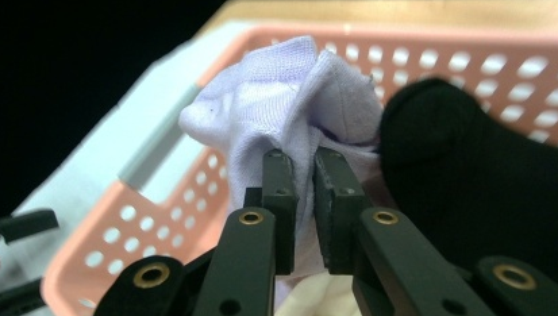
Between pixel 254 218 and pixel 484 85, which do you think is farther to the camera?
pixel 484 85

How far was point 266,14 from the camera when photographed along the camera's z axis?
430mm

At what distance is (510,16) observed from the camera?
0.27m

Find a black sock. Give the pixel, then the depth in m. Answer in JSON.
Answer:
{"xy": [466, 164], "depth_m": 0.167}

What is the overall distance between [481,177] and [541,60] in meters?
0.07

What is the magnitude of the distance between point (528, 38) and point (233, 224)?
154 millimetres

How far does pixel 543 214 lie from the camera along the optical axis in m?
0.15

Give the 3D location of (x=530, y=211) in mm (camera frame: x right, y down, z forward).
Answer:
(134, 28, 155)

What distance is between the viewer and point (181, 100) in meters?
0.20

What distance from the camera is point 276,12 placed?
42.2cm

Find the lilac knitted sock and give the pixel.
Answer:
[276,110]

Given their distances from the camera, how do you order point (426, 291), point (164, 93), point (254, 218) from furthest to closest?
point (164, 93), point (254, 218), point (426, 291)

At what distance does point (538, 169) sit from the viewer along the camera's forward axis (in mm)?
160

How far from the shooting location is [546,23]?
253 millimetres

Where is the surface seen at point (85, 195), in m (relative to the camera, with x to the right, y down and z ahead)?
(-0.217, 0.042, 0.326)

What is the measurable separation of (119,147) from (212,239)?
0.21 m

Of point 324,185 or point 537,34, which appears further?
point 537,34

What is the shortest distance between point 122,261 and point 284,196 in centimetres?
15.7

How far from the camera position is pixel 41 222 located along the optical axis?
0.897 feet
